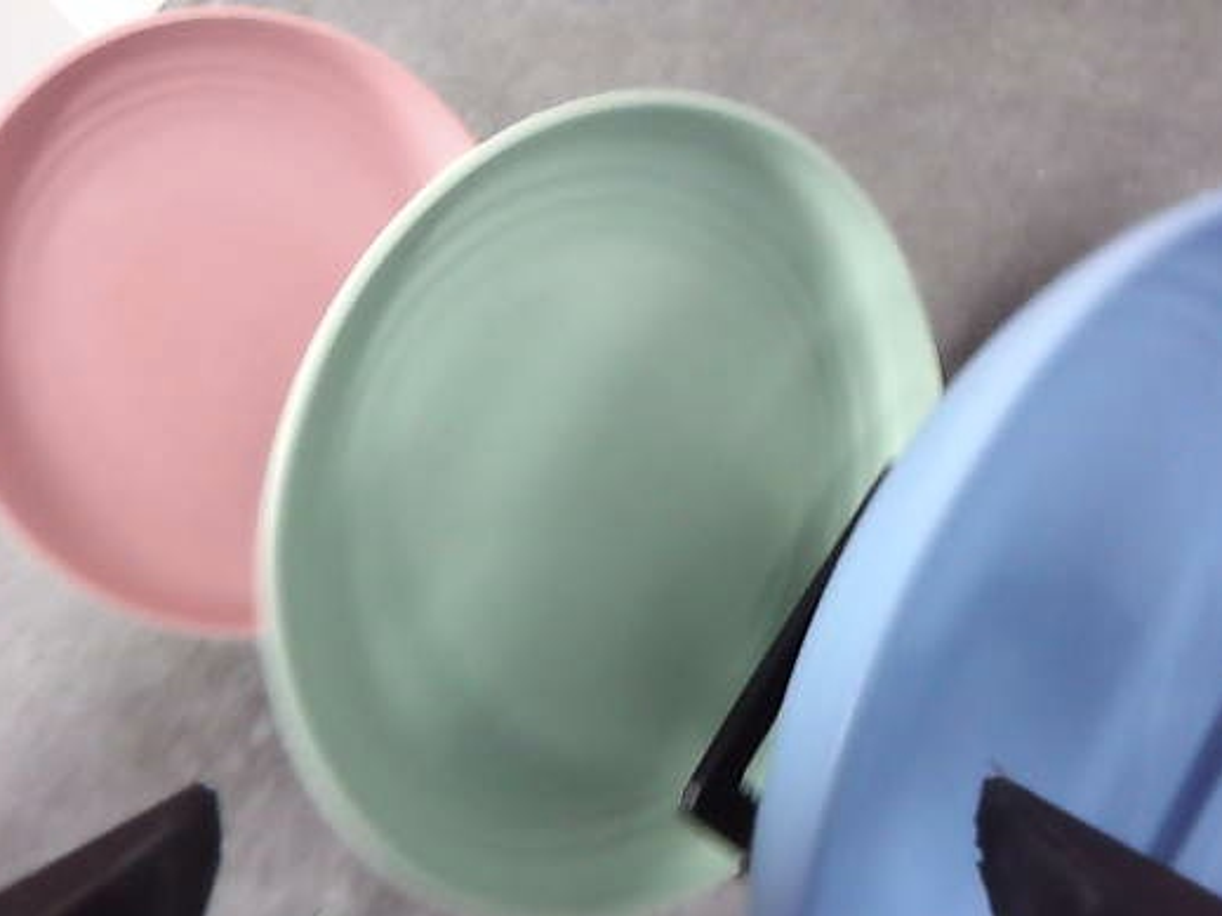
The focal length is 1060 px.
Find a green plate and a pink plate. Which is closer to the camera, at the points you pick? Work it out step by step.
Green plate: pixel (601, 399), depth ≈ 26.4 cm
Pink plate: pixel (161, 217), depth ≈ 34.3 cm
Compare the depths: 26.4 < 34.3
Closer: green plate
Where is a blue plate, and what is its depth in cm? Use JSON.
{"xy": [1077, 601], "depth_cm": 19.6}
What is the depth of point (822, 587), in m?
0.26
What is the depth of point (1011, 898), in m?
0.11
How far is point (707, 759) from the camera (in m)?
0.26
